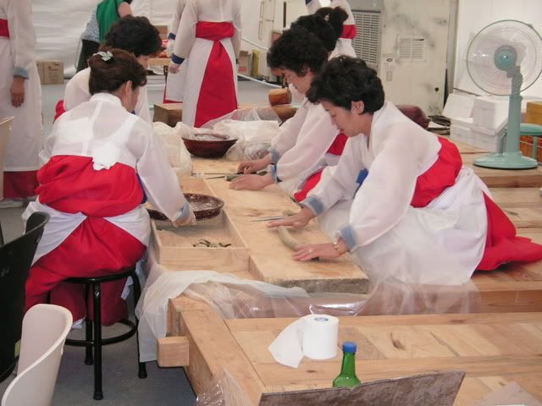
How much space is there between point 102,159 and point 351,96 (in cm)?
87

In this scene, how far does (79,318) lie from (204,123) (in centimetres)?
265

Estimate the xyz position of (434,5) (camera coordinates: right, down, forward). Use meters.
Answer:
(1.56, -1.89, 8.45)

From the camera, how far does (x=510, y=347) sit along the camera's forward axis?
252 centimetres

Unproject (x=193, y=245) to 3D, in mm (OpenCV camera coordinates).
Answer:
(-280, 155, 3191)

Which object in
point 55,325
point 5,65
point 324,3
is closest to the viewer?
point 55,325

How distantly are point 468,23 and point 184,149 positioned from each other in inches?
207

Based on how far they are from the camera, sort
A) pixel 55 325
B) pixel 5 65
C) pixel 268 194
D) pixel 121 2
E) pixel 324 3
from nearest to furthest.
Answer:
pixel 55 325 < pixel 268 194 < pixel 5 65 < pixel 121 2 < pixel 324 3

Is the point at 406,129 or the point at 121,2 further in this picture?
the point at 121,2

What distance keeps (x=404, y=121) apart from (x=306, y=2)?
312cm

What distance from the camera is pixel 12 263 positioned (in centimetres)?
204

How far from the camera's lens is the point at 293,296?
109 inches

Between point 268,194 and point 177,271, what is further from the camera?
point 268,194

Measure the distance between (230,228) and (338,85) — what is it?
0.74m

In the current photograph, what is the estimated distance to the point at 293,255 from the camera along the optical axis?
9.82 feet

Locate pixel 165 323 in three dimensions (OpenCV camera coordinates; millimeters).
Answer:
(-336, 385, 2812)

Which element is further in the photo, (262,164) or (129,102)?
(262,164)

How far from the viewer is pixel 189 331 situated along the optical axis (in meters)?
2.50

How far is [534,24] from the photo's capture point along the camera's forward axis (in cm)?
748

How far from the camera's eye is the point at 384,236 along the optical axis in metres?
3.03

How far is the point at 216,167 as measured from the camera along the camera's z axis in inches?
169

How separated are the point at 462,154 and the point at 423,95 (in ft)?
10.3

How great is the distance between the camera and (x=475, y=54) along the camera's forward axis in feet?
15.9
